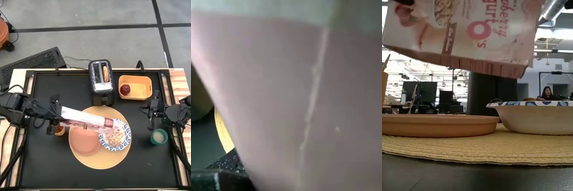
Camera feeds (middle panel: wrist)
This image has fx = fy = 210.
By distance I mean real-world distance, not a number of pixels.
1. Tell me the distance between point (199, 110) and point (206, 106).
1.4 cm
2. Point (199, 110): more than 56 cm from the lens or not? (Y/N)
N
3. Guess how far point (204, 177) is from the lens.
3.5 cm
